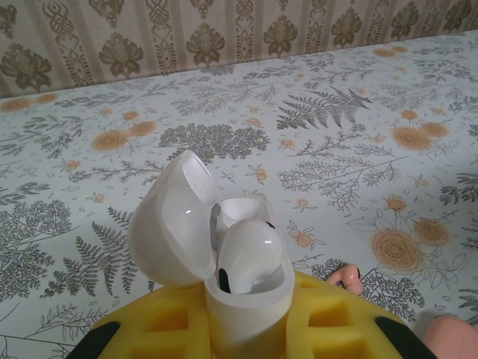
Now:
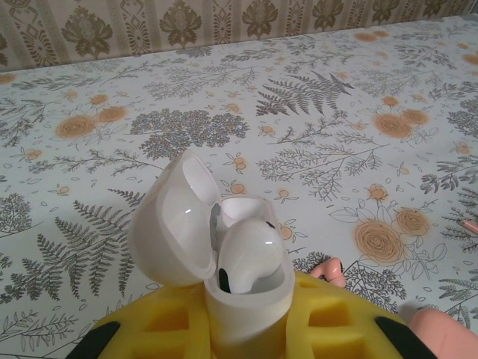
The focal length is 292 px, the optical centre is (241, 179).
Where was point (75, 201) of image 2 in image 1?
[109, 207]
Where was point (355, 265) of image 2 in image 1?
[373, 272]
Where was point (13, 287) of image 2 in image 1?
[55, 283]
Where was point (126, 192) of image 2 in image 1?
hidden
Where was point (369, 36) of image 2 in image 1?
[388, 51]
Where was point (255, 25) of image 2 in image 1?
[275, 44]
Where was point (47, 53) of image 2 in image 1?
[85, 74]
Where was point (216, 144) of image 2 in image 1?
[238, 156]
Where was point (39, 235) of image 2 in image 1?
[78, 238]
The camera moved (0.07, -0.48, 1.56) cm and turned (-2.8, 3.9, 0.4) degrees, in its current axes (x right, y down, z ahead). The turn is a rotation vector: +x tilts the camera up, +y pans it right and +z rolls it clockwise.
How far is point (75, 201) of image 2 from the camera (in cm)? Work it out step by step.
Match in image 1: (109, 207)
Lens distortion: small
With the camera's turn undone = (109, 207) rotated by (2.8, -3.9, -0.4) degrees = (85, 194)
Disparity in x = 85 − 75 = 10 px
Pixels from centre = 85 − 241 = -156 px
Depth = (focal length × move right − pixels from centre × move ahead) ÷ disparity = (292 × 0.07 − (-156) × 1.56) ÷ 10 = (20.44 − (-243.36)) ÷ 10 = 263.8 ÷ 10 = 26.4 cm
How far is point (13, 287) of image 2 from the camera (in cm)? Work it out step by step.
Match in image 1: (55, 283)
Lens distortion: small
With the camera's turn undone = (55, 283) rotated by (2.8, -3.9, -0.4) degrees = (30, 273)
Disparity in x = 30 − 13 = 17 px
Pixels from centre = 30 − 241 = -211 px
Depth = (focal length × move right − pixels from centre × move ahead) ÷ disparity = (292 × 0.07 − (-211) × 1.56) ÷ 17 = (20.44 − (-329.16)) ÷ 17 = 349.6 ÷ 17 = 20.6 cm
